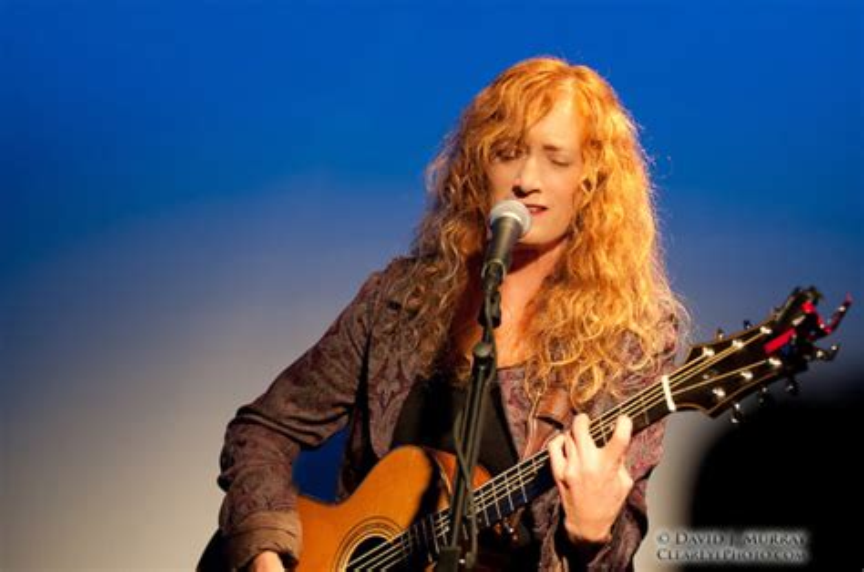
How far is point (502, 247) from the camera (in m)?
4.61
